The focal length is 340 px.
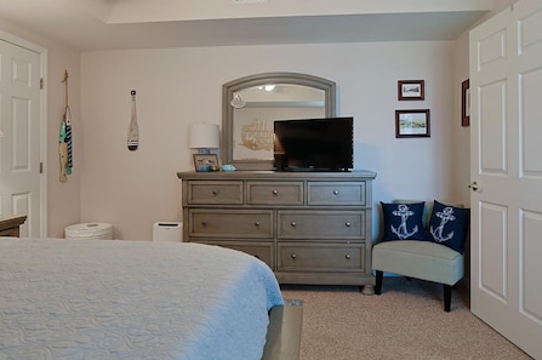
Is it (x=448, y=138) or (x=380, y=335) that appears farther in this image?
(x=448, y=138)

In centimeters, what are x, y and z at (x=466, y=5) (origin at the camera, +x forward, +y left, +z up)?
(255, -156, 139)

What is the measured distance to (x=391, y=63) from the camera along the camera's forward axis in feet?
10.7

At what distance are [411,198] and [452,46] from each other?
154cm

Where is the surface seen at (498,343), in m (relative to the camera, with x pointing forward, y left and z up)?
(2.19, -1.42, -1.01)

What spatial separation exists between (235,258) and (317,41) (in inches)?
105

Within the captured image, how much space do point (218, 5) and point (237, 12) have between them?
17 cm

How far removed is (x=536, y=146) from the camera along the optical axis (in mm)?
1887

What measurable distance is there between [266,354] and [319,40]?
2865 millimetres

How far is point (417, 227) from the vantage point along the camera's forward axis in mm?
3040

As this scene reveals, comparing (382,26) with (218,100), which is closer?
(382,26)

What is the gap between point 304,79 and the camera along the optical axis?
3319 mm

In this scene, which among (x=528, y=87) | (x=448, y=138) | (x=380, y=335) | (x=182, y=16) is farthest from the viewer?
(x=448, y=138)

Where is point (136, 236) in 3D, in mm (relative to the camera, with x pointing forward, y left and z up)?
(3697, 1429, -590)

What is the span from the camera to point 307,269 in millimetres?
2983

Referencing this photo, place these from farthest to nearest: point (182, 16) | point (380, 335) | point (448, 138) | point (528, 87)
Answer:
1. point (448, 138)
2. point (182, 16)
3. point (380, 335)
4. point (528, 87)

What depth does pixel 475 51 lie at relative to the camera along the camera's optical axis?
2335 mm

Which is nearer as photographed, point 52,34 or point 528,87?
point 528,87

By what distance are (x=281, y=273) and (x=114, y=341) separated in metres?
2.39

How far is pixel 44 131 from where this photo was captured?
3.17 metres

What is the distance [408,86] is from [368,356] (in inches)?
94.8

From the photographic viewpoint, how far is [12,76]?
9.21 feet

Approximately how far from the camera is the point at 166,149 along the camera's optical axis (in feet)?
11.8
